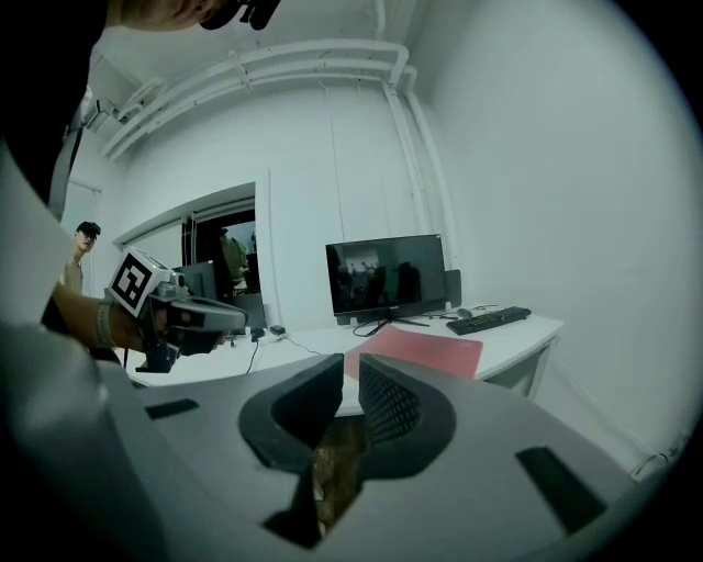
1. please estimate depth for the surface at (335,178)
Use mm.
1020
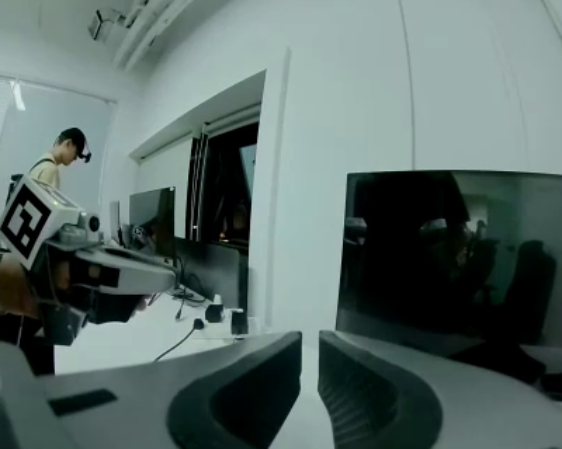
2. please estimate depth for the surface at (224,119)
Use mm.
1264
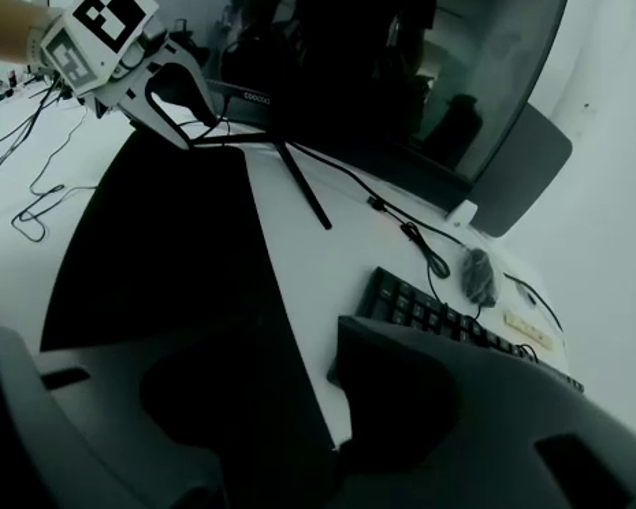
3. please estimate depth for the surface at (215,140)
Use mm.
305
